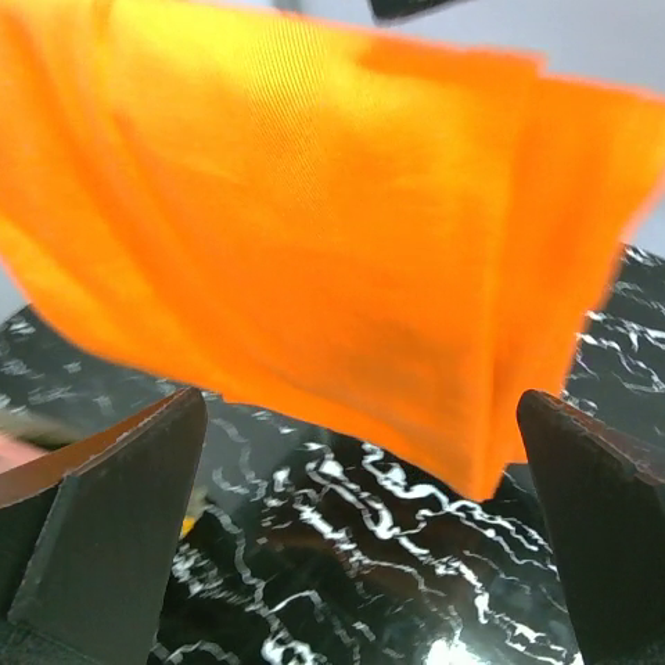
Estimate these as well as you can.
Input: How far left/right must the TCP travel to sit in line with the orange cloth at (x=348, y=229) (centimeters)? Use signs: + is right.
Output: -0.8
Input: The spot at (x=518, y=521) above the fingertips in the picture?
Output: no
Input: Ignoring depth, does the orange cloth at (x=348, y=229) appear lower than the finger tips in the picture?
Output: no
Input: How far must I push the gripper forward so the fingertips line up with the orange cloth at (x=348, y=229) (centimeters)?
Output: 8.0
